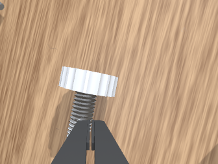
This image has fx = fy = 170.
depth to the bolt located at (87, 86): 97 mm.
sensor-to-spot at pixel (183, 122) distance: 124 mm.
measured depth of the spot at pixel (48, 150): 139 mm.
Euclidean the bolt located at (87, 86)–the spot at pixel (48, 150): 79 mm.
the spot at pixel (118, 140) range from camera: 131 mm.
